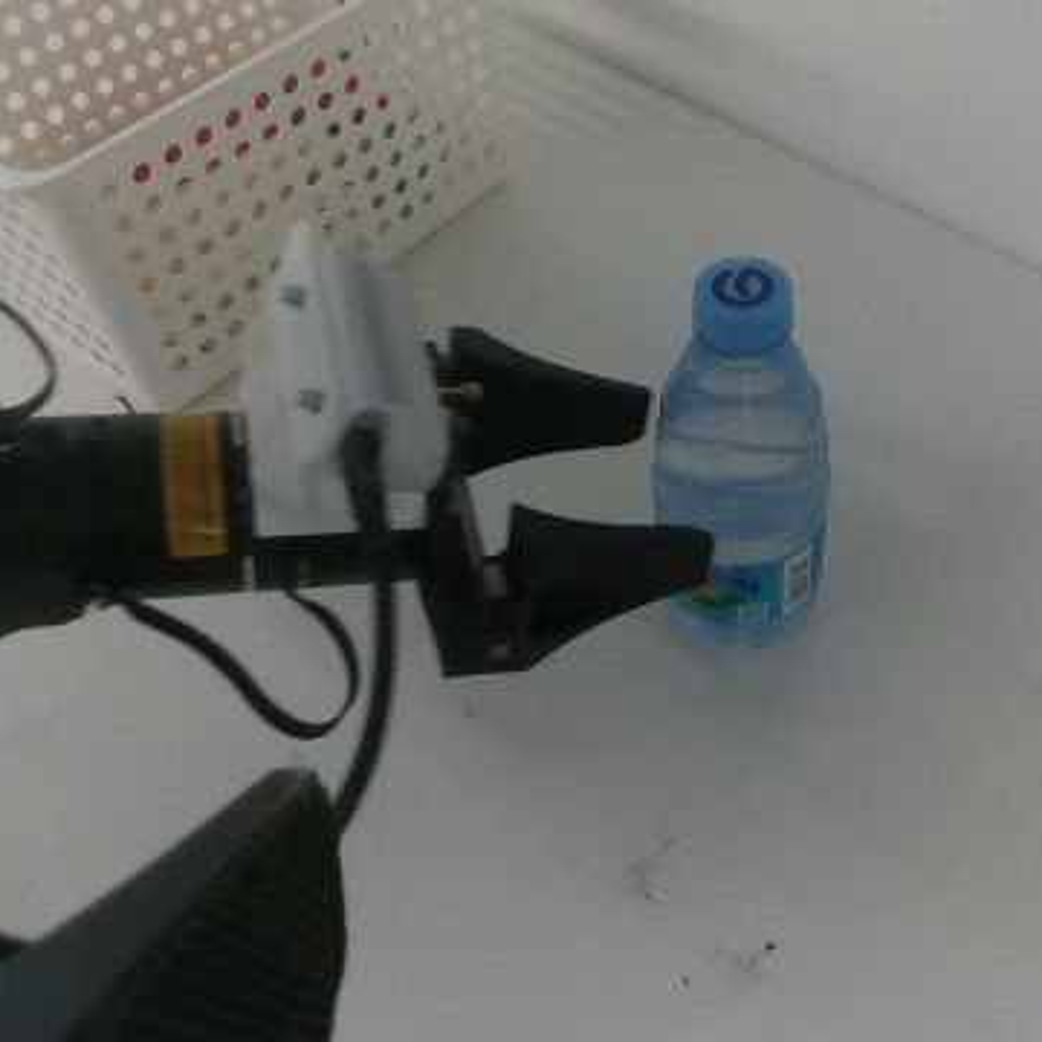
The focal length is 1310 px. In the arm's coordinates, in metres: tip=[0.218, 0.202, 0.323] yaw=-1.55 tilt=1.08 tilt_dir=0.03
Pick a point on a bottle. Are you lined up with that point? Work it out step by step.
Bottle: at (742, 464)
Where the gripper would land, going straight down: below the picture
Gap right in the picture ~ 0.013 m
Gap up in the picture ~ 0.249 m
Picture right, in the arm's axes = (cos(yaw), sin(yaw)) = (cos(-1.55), sin(-1.55)) = (0.021, -1.000)
Picture up, in the arm's axes = (-sin(yaw), cos(yaw)) = (1.000, 0.021)
Move = gap right * picture right + gap up * picture up = 0.013 * (0.021, -1.000) + 0.249 * (1.000, 0.021) = (0.249, -0.008) m
Goal = tip + move = (0.218, 0.202) + (0.249, -0.008) = (0.467, 0.194) m
Length of the move = sqrt(0.249**2 + (-0.008)**2) = 0.249 m
Lined up (within 0.02 m)? 0.249 >= 0.02, so no
